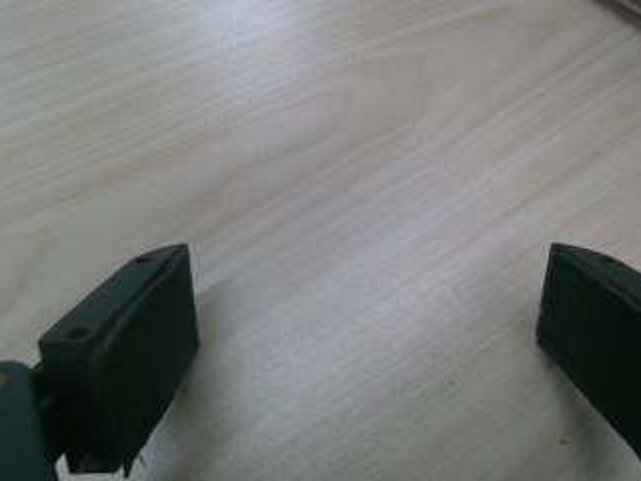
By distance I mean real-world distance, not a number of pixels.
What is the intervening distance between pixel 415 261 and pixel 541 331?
1.29 inches

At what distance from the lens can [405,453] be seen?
0.09 m

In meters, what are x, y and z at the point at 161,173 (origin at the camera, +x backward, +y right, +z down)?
(-0.125, -0.046, -0.019)

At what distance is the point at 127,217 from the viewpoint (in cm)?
11.8

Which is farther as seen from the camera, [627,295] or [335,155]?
[335,155]

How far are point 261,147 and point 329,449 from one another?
83mm

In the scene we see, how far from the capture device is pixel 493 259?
11.1 cm

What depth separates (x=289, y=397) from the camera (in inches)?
3.75

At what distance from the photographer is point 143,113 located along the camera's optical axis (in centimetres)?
13.6

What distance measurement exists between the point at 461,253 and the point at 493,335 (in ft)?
0.07

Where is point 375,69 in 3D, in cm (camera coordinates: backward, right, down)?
(-14.5, 1.8, -5.7)

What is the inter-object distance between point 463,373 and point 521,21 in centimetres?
13.2

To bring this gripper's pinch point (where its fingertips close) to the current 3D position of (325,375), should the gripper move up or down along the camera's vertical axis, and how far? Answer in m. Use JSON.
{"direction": "down", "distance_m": 0.023}

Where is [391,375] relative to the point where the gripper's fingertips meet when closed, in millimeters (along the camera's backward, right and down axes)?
(16, 5, 23)

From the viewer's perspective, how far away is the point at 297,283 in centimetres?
10.8

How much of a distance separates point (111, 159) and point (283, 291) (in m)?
0.07

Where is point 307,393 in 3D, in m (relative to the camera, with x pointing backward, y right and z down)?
(-0.096, -0.003, 0.034)

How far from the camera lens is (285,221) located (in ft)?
0.38

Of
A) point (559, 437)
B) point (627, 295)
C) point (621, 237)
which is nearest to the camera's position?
point (627, 295)

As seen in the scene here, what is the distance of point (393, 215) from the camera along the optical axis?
0.12 metres

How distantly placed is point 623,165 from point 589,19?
6.8 centimetres

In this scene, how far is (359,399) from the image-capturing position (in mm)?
95

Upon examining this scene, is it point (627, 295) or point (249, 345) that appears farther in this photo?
point (249, 345)

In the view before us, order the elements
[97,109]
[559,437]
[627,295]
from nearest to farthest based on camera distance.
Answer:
[627,295]
[559,437]
[97,109]

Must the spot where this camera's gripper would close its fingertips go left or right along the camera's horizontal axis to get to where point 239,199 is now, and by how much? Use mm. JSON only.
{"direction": "left", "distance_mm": 33}

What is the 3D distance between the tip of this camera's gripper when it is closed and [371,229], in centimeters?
1.1
